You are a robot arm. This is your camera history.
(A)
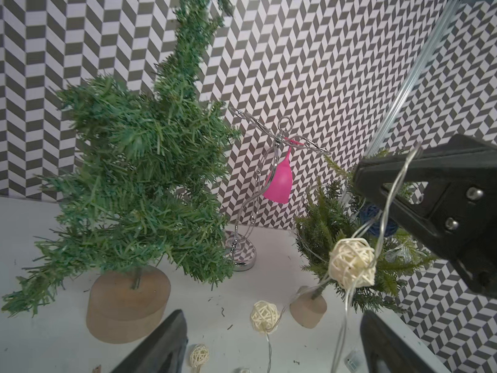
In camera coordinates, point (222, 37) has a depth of 20.3 inches.
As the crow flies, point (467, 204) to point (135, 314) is 15.7 inches.
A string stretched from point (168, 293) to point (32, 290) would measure 7.7 inches.
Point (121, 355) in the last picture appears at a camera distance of 11.9 inches.
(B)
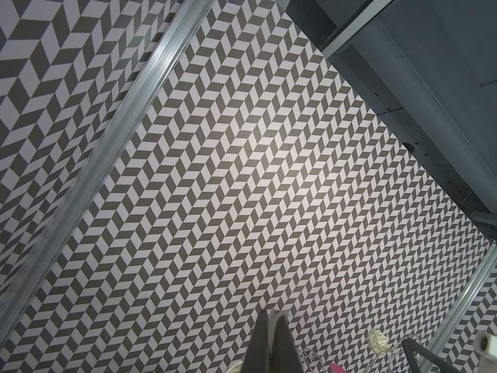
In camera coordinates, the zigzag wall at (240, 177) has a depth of 20.9 inches.
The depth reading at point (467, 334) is 28.4 inches.
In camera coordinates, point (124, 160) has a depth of 18.1 inches.
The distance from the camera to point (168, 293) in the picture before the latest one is 14.4 inches.
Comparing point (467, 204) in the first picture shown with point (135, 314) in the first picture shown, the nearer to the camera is point (467, 204) in the first picture shown.
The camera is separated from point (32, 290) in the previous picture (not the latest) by 8.0 inches.
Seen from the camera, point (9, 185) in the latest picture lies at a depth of 10.8 inches.
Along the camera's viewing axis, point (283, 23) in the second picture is 19.1 inches out.
